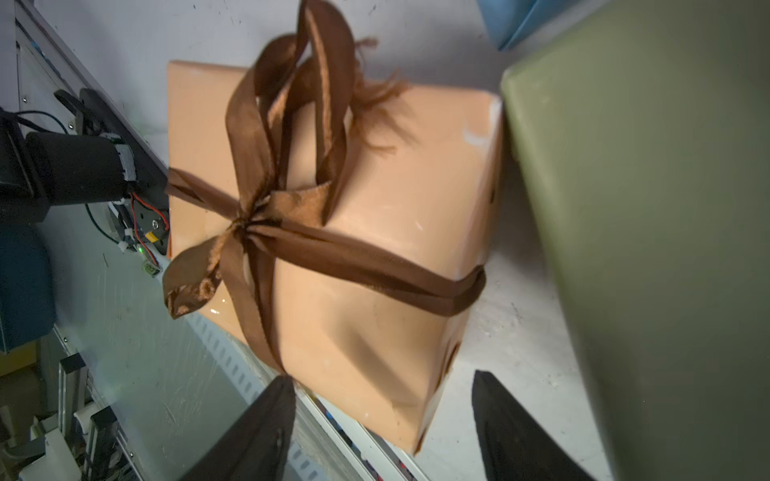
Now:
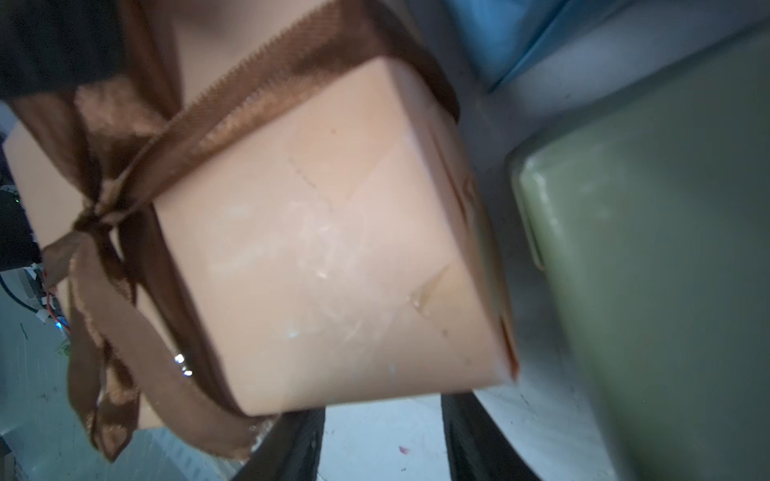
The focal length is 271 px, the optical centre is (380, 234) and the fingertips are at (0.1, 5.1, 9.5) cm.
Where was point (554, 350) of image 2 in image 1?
[541, 266]
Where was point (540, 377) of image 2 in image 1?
[527, 288]
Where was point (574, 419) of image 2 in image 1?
[553, 321]
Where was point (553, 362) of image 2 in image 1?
[539, 276]
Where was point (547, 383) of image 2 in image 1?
[533, 294]
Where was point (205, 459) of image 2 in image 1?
[249, 365]
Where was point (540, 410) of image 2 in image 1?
[526, 315]
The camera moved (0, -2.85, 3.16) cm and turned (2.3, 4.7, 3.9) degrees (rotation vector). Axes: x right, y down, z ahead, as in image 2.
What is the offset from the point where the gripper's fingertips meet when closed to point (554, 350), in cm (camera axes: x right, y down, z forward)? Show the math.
Match in image 1: (541, 266)
Lens distortion: small
Corrected for the turn = (541, 266) rotated by (-2.3, -4.7, -3.9) degrees = (515, 266)
Parallax in y = 266 − 350 = -84 px
Pixels from centre = 266 − 234 = 32 px
Depth = (focal length × move down − pixels from centre × move ahead) / parallax = (271 × (-2.85) − 32 × 3.16) / (-84) = (-772.35 − 101.12) / (-84) = -873.47 / (-84) = 10.4 cm
Right of the camera ≈ 6.7 cm
Down from the camera ≈ 4.2 cm
From the fingertips = (right, down, depth) − fingertips = (6.7, 4.2, 10.4) − (0.1, 5.1, 9.5) = (6.6, -0.9, 0.9) cm
Between the fingers? no
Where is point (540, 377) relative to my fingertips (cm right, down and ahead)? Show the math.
Match in image 1: (527, 288)
Lens distortion: small
Corrected for the turn = (527, 288) rotated by (-2.3, -4.7, -3.9) degrees = (504, 288)
Parallax in y = 288 − 377 = -89 px
Pixels from centre = 288 − 234 = 54 px
Depth = (focal length × move down − pixels from centre × move ahead) / parallax = (271 × (-2.85) − 54 × 3.16) / (-89) = (-772.35 − 170.64) / (-89) = -942.99 / (-89) = 10.6 cm
Right of the camera ≈ 6.3 cm
Down from the camera ≈ 5.2 cm
From the fingertips = (right, down, depth) − fingertips = (6.3, 5.2, 10.6) − (0.1, 5.1, 9.5) = (6.2, 0.1, 1.1) cm
Between the fingers? no
